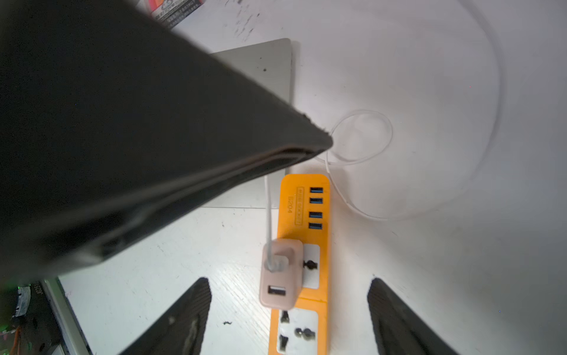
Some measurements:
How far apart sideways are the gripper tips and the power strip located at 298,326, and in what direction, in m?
right: 0.012 meters
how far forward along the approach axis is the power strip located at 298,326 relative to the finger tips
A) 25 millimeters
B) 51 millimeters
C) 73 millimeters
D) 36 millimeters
D
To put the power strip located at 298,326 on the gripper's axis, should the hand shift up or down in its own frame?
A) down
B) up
A
